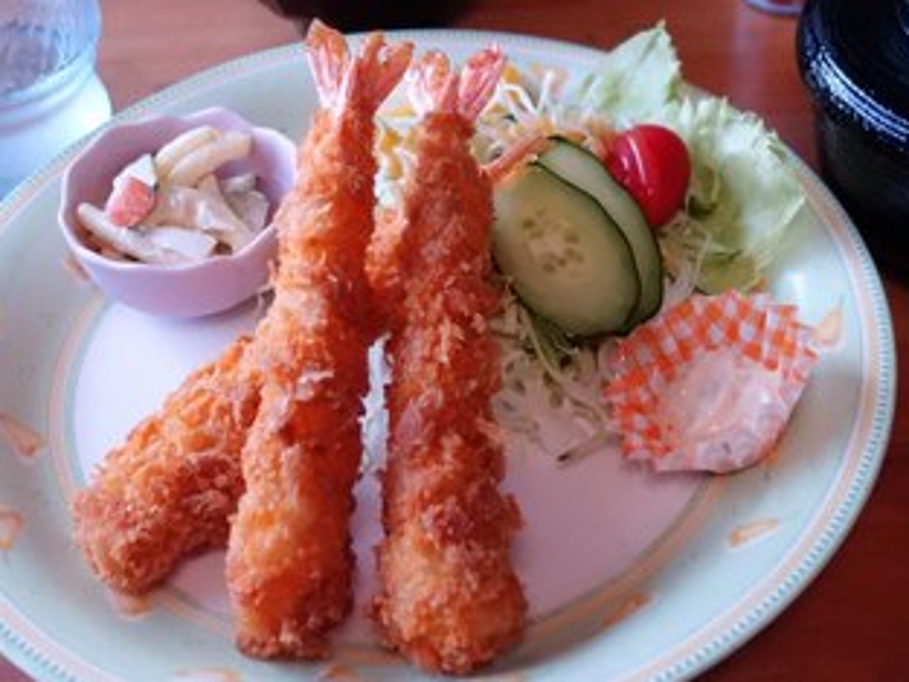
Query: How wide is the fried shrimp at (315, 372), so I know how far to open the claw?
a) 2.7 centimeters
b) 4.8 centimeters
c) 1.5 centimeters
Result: a) 2.7 centimeters
